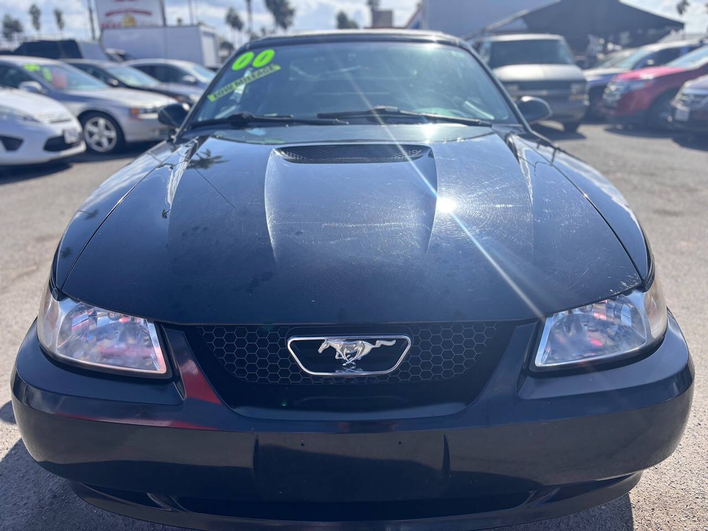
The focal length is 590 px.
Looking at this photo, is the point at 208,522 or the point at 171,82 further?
the point at 171,82

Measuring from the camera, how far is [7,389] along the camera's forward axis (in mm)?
2588

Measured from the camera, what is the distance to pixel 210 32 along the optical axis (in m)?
25.2

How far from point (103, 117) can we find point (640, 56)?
10.8 metres

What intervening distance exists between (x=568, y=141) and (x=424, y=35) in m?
7.09

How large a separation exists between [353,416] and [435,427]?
19 centimetres

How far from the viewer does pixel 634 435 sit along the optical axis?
1.42m

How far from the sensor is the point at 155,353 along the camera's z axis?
57.2 inches

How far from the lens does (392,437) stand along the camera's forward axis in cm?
135

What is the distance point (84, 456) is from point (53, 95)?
29.5 feet

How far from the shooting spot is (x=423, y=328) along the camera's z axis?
1424 mm

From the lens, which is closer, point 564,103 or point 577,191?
point 577,191

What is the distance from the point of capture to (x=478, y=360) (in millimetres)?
1440

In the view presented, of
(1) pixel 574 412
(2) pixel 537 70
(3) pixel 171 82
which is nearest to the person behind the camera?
(1) pixel 574 412

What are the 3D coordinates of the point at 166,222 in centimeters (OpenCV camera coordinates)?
(-55, -13, 176)

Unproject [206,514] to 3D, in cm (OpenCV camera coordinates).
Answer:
(-36, 60, 144)

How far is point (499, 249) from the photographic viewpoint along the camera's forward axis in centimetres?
157

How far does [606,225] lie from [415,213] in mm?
565

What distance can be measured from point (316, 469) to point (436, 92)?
209cm

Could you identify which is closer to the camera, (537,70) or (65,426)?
(65,426)

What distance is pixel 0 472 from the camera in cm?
209

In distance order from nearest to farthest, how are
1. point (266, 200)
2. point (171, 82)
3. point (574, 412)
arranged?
point (574, 412) < point (266, 200) < point (171, 82)

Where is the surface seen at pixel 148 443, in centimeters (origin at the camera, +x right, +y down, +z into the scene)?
(-48, 42, 140)
